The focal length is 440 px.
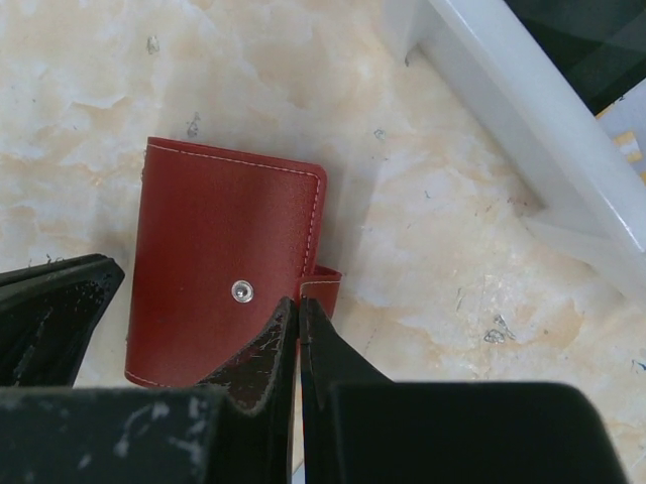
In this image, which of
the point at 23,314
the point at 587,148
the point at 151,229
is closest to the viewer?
the point at 587,148

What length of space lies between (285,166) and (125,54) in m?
0.09

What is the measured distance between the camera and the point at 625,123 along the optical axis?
0.16 metres

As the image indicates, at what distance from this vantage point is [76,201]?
0.20 meters

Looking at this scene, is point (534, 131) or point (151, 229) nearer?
point (534, 131)

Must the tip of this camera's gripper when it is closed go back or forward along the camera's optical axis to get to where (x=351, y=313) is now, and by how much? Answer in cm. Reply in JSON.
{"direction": "forward", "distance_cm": 4.1}

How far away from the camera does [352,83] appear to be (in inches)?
6.95

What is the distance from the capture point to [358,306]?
0.619ft

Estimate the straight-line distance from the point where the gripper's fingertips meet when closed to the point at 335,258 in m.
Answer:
0.04

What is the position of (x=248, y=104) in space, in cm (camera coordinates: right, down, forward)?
(-3.1, -5.8, 18.2)

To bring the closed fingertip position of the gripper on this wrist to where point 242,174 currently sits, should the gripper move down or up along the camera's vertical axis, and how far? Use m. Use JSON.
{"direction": "up", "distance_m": 0.046}

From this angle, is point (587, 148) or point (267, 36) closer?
point (587, 148)

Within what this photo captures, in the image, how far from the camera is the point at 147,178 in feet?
0.56

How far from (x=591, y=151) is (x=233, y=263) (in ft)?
0.39

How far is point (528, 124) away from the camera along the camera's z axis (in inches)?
3.96

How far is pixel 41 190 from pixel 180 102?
0.08 m

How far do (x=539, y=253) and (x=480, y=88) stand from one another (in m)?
0.07

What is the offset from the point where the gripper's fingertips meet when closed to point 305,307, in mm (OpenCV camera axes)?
(2, -2, -18)

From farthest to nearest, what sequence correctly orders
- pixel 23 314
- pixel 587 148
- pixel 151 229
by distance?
1. pixel 151 229
2. pixel 23 314
3. pixel 587 148

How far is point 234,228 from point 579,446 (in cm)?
14.3

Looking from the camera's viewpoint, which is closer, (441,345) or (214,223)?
(214,223)

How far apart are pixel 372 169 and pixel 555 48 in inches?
3.03

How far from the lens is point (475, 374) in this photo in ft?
0.61

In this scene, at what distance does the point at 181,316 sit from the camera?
175mm

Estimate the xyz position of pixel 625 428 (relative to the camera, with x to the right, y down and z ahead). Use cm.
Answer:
(12.6, 7.8, 18.3)

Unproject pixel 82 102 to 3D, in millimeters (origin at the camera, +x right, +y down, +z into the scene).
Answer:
(-107, -62, 190)

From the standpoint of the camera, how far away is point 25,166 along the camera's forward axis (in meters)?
0.20
